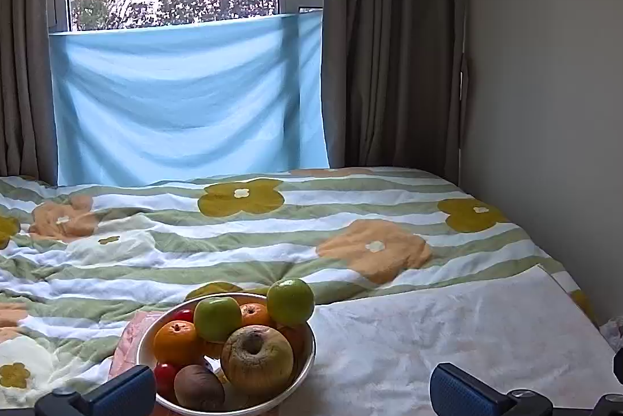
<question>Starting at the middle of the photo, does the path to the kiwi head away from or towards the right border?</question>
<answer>away from</answer>
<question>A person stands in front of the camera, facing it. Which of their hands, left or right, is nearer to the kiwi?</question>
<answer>right</answer>
